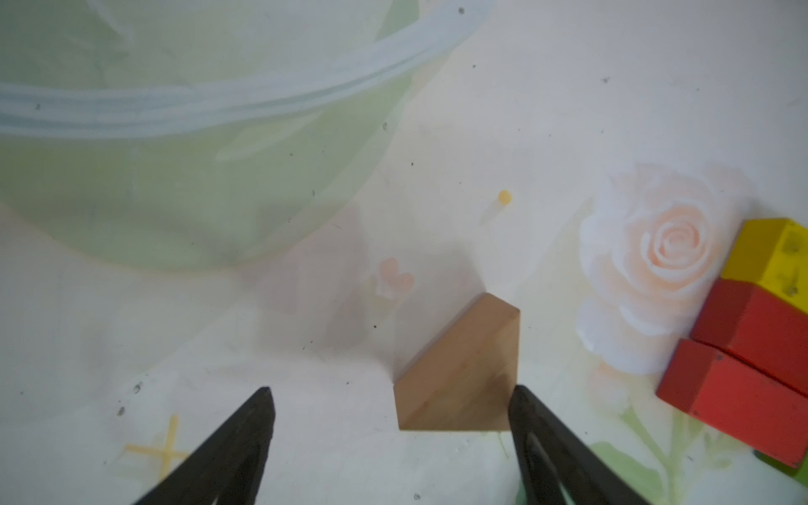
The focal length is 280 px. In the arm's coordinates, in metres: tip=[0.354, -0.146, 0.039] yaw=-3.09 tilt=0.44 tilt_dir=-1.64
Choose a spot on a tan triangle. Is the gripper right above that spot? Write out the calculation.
Tan triangle: at (458, 375)
Spot straight below the gripper: (391, 363)
Gap right in the image: about 0.022 m
Gap up in the image: about 0.006 m (as if seen from straight overhead; perspective puts the point's pixel below the landing spot)
Image right, in the arm's axes = (cos(yaw), sin(yaw)) = (cos(-3.09), sin(-3.09)) = (-0.999, -0.052)
Image up, in the arm's axes = (-sin(yaw), cos(yaw)) = (0.052, -0.999)
Move = gap right * image right + gap up * image up = 0.022 * (-0.999, -0.052) + 0.006 * (0.052, -0.999) = (-0.022, -0.007) m
New position = tip + move = (0.354, -0.146) + (-0.022, -0.007) = (0.332, -0.153) m
Distance to move = sqrt((-0.022)^2 + (-0.007)^2) = 0.023 m
Lined up (within 0.02 m)? 0.023 >= 0.02, so no
